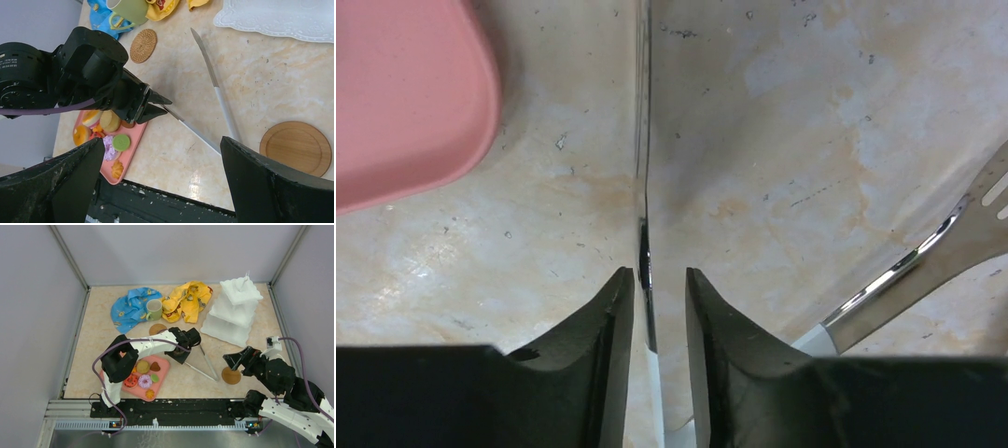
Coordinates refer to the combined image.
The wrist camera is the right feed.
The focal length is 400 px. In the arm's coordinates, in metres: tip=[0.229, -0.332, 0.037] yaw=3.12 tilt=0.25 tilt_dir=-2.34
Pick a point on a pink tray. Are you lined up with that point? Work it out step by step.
Pink tray: pixel (368, 112)
Going straight down, the gripper lands at: (647, 234)
Gap right in the picture: about -0.083 m
Gap up in the picture: about 0.060 m
Picture right, in the arm's axes = (cos(yaw), sin(yaw)) = (cos(3.12), sin(3.12)) = (-1.000, 0.022)
Picture up, in the arm's axes = (-sin(yaw), cos(yaw)) = (-0.022, -1.000)
Move = gap right * picture right + gap up * picture up = -0.083 * (-1.000, 0.022) + 0.060 * (-0.022, -1.000) = (0.082, -0.062) m
Target = tip + move = (0.229, -0.332) + (0.082, -0.062) = (0.311, -0.394) m
Length of the move = sqrt(0.082^2 + (-0.062)^2) = 0.103 m
Lined up (within 0.02 m)? 0.103 >= 0.02, so no
